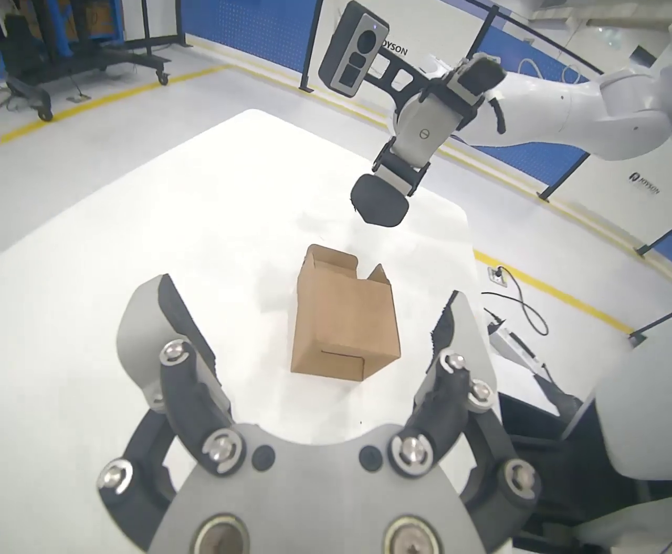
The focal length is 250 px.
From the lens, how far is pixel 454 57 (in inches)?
82.38

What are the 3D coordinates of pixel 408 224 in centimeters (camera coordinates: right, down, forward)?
(17.7, -11.4, 50.4)

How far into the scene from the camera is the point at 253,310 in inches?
11.42

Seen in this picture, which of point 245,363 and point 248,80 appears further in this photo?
point 248,80

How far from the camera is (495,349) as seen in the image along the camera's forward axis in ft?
3.817

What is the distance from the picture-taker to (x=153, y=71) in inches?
79.65

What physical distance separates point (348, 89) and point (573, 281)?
2.404m

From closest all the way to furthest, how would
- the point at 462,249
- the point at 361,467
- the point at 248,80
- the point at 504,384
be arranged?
the point at 361,467
the point at 462,249
the point at 504,384
the point at 248,80

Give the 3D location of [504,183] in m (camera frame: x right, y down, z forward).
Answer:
(1.967, -1.048, 2.604)

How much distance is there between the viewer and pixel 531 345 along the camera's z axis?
1253 mm

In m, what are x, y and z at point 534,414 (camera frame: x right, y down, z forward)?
(0.543, 0.339, 0.601)

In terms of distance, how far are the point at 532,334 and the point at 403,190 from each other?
5.042ft

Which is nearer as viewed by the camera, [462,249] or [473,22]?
[462,249]

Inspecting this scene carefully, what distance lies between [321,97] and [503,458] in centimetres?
335.1

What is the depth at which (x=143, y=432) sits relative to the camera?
73mm

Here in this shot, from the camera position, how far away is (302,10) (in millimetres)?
2167

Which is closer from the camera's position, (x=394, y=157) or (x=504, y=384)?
(x=394, y=157)

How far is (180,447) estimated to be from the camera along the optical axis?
196mm

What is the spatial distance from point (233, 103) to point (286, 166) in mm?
2081

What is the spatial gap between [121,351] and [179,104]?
7.759 ft

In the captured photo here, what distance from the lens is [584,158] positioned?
2292 mm

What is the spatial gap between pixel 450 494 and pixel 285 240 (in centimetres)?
34.9

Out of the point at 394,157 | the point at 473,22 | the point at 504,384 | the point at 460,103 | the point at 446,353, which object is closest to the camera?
the point at 446,353
